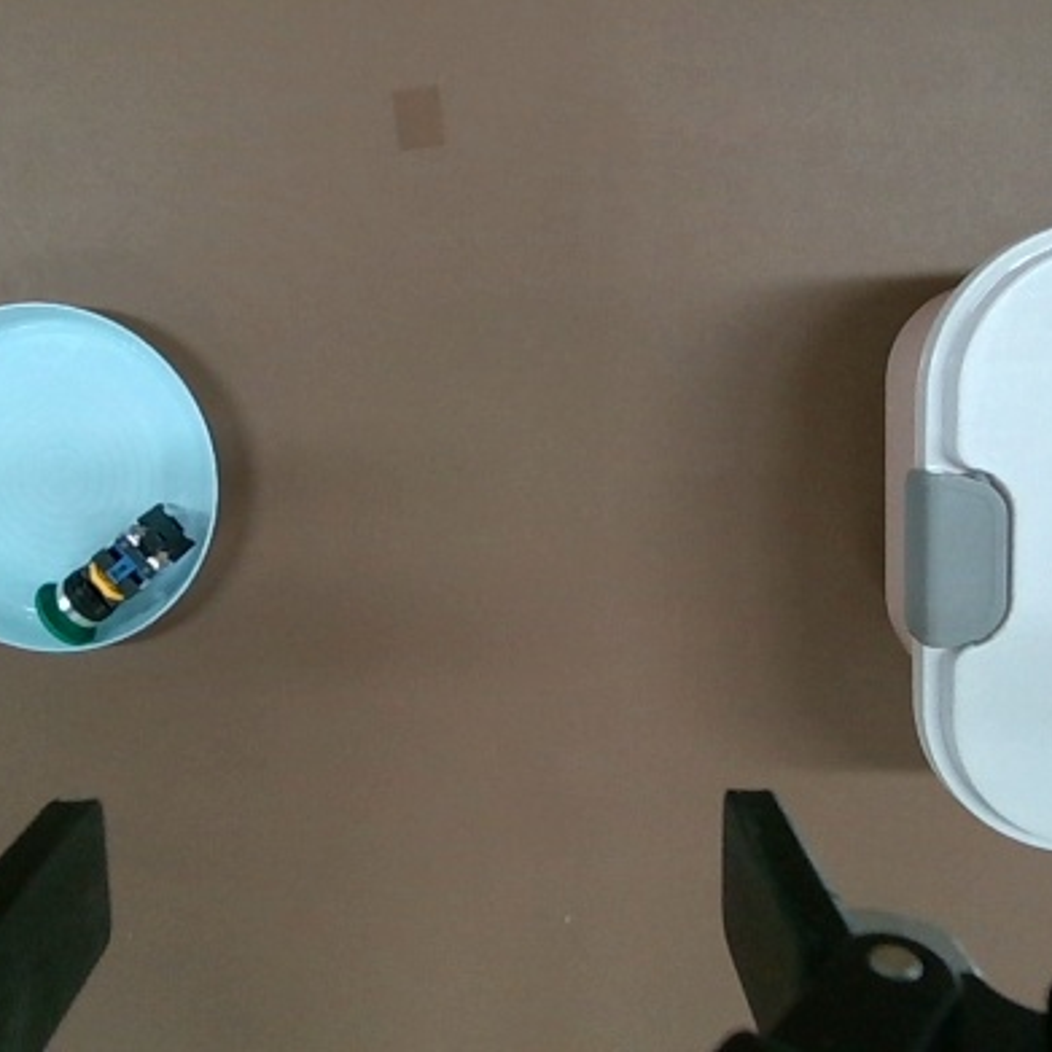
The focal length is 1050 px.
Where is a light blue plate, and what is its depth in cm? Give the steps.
Location: (39, 426)
Opposite edges: (47, 305), (47, 649)
Apparent size = 649 − 305 = 344 px
True size ≈ 18.1 cm
Distance from the camera = focal length × true size ÷ apparent size = 1050 × 18.1 ÷ 344 = 55.2 cm
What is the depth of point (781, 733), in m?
0.544
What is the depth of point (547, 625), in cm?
54.7
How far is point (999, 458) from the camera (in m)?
0.368
